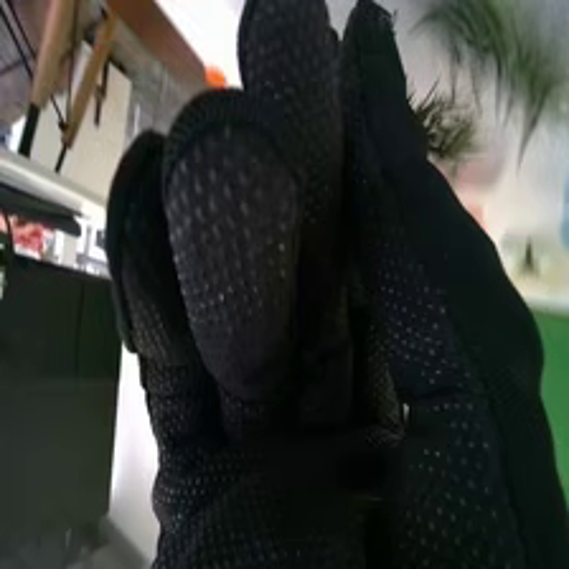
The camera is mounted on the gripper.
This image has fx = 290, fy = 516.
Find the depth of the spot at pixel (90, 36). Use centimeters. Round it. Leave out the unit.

78

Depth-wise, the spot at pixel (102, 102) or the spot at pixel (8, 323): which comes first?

spot at pixel (8, 323)

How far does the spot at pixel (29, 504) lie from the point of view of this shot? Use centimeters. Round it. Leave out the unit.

64

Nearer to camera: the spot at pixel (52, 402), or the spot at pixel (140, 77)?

spot at pixel (52, 402)

